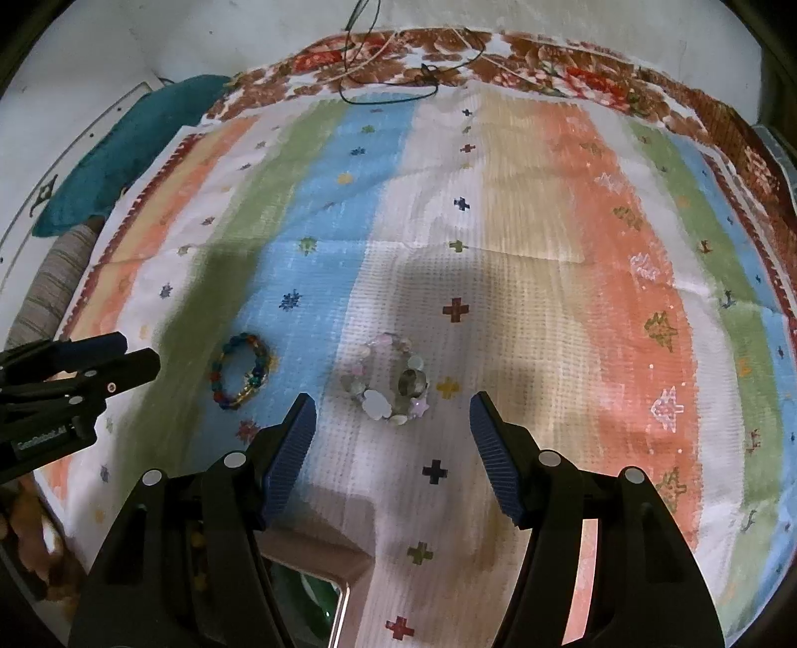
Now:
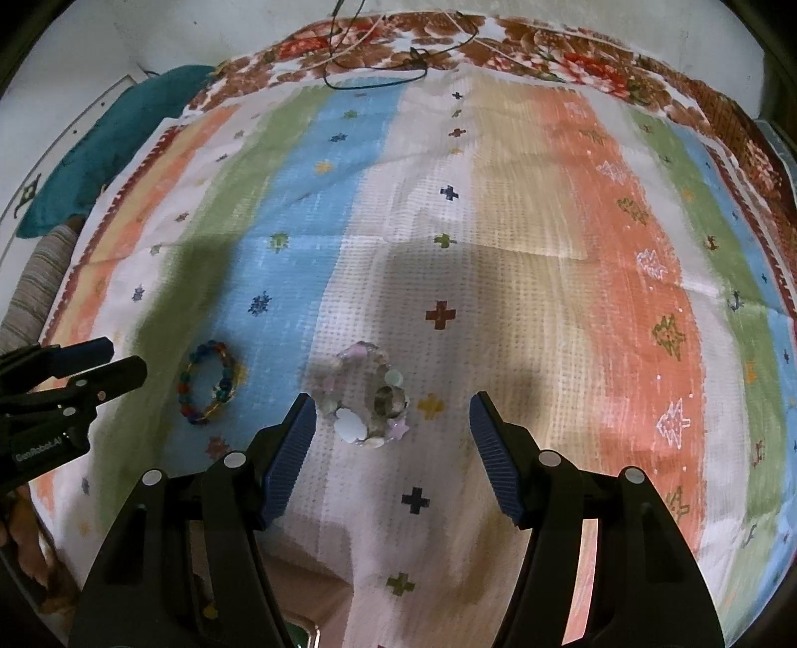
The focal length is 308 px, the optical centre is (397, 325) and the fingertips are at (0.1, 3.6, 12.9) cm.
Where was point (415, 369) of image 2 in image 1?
[433, 356]
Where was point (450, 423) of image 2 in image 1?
[464, 402]
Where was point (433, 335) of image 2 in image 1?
[449, 327]
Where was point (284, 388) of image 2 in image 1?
[315, 374]
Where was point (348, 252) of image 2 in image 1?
[372, 256]
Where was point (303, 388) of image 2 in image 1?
[331, 375]
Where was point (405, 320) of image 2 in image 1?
[424, 314]
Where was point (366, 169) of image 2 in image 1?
[385, 181]
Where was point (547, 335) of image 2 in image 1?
[548, 328]
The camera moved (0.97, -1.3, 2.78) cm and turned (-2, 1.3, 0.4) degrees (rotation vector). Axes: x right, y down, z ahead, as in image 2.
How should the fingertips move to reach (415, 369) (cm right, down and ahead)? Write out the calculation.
Match in image 1: (433, 356)
Lens distortion: small
With the camera's turn undone = (433, 356) rotated by (2, -1.3, -0.4) degrees = (426, 345)
Disparity in y = 345 - 369 = -24 px
Pixels from centre = 345 - 325 = 20 px
Depth = (focal length × move down - pixels from centre × move ahead) / disparity = (308 × (-1.3) - 20 × 2.78) / (-24) = (-400.4 - 55.6) / (-24) = -456 / (-24) = 19.0 cm
Right of the camera = (x - centre x) × depth / focal length = (415 - 397) × 19.0 / 308 = 1.1 cm
Down from the camera = (y - centre y) × depth / focal length = (369 - 325) × 19.0 / 308 = 2.7 cm
Offset = (right, down, depth) - fingertips = (1.1, 2.7, 19.0) - (0.1, 3.6, 12.9) = (1.0, -0.9, 6.1) cm
Between the fingers? no
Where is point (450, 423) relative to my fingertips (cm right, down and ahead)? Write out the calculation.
Match in image 1: (464, 402)
Lens distortion: small
With the camera's turn undone = (464, 402) rotated by (2, -1.3, -0.4) degrees = (457, 390)
Disparity in y = 390 - 423 = -33 px
Pixels from centre = 390 - 325 = 65 px
Depth = (focal length × move down - pixels from centre × move ahead) / disparity = (308 × (-1.3) - 65 × 2.78) / (-33) = (-400.4 - 180.7) / (-33) = -581.1 / (-33) = 17.6 cm
Right of the camera ≈ 3.1 cm
Down from the camera ≈ 5.8 cm
Offset = (right, down, depth) - fingertips = (3.1, 5.8, 17.6) - (0.1, 3.6, 12.9) = (3.0, 2.2, 4.7) cm
Between the fingers? no
